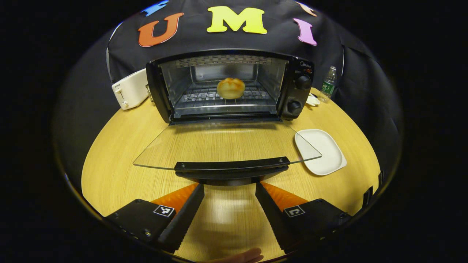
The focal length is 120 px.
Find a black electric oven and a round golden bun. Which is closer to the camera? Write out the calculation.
Black electric oven: at (297, 91), depth ≈ 19.8 cm
Round golden bun: at (230, 87), depth ≈ 24.6 cm
Compare the depths: 19.8 < 24.6
Answer: black electric oven
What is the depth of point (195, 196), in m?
0.11
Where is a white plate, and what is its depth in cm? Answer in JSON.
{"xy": [321, 148], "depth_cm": 21.0}
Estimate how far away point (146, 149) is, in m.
0.22
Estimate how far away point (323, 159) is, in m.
0.19
